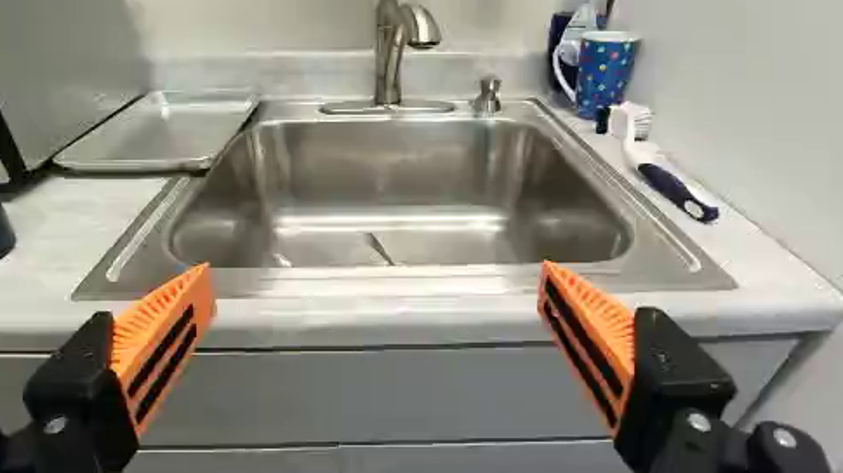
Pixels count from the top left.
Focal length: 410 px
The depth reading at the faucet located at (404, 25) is 59 centimetres.
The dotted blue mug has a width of 8 centimetres.
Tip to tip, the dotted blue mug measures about 15 centimetres.
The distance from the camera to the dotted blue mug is 67 centimetres.
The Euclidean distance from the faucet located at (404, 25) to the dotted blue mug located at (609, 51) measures 35 centimetres.
